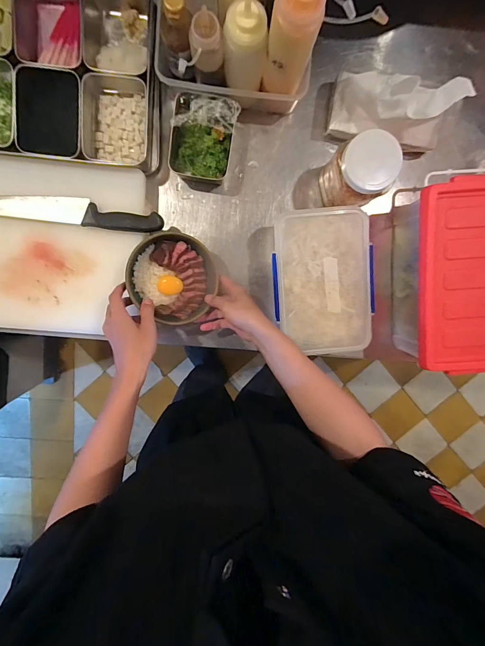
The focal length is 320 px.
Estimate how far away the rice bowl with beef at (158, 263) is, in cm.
56.9
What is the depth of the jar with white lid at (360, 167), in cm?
54.1
